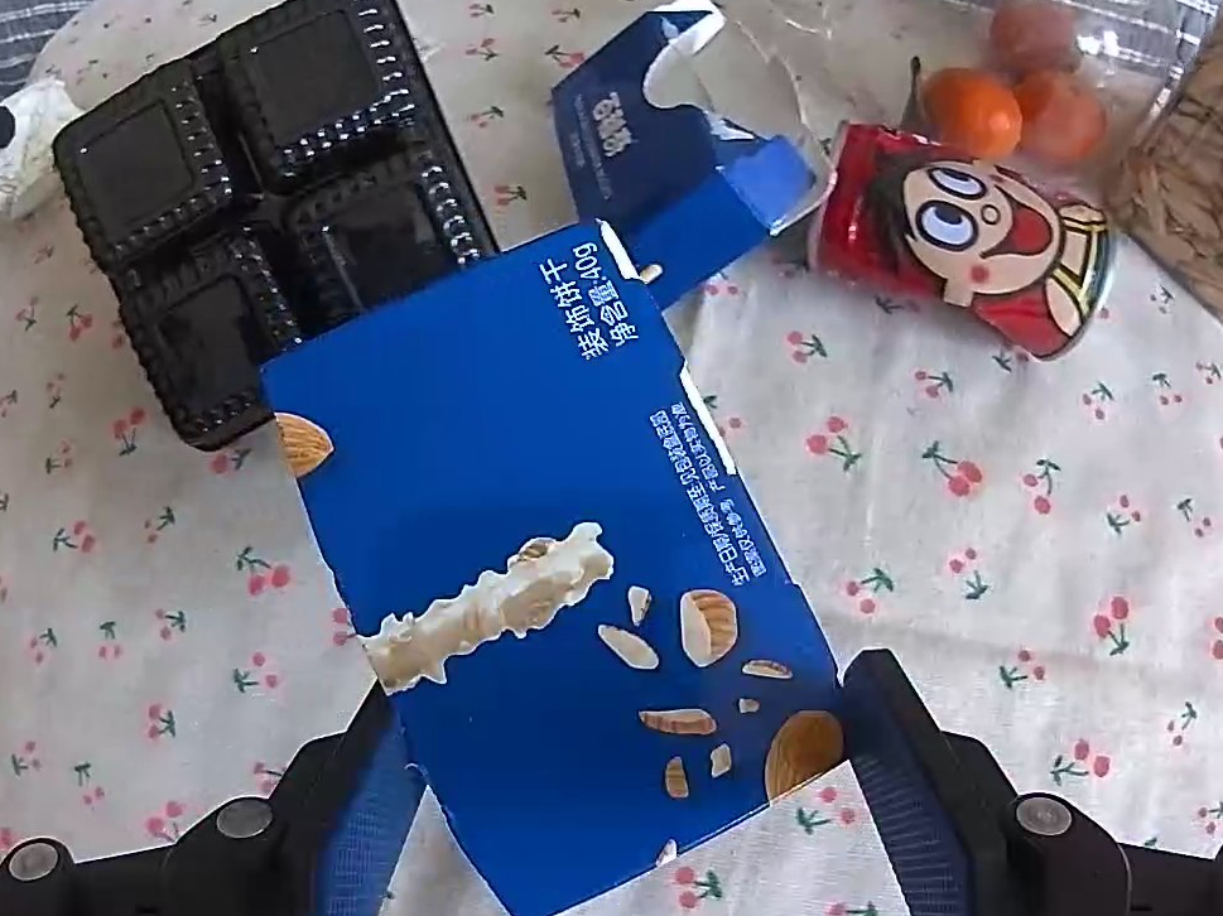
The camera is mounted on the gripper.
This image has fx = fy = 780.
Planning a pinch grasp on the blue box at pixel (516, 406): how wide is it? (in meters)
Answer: 0.055 meters.
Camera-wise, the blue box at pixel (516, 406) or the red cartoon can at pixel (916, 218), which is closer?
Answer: The blue box.
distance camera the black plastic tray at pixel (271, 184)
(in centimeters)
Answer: 18.0 centimeters.
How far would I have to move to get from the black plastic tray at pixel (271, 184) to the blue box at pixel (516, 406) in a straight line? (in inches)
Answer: 5.1 inches.
